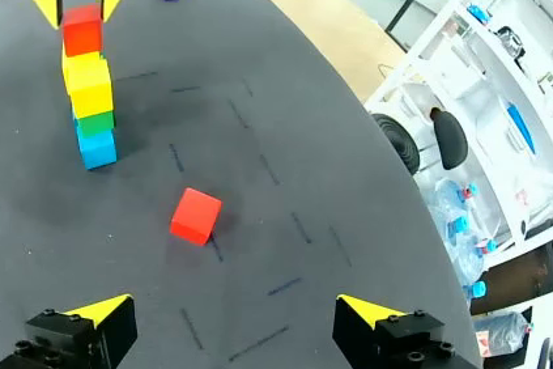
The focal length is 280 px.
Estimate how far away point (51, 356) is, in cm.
5.1
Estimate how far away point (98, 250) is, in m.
0.20
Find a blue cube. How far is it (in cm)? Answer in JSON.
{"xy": [98, 152], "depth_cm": 20.9}
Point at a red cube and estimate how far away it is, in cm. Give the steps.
Pixel: (194, 219)
Endpoints: (176, 208), (213, 224)
Apparent size = sqrt((213 - 176)^2 + (224 - 208)^2) = 40 px
Real size: about 3.0 cm
Depth = focal length * real size / apparent size = 280 * 3.0 / 40 = 21.0 cm
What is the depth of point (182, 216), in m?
0.20
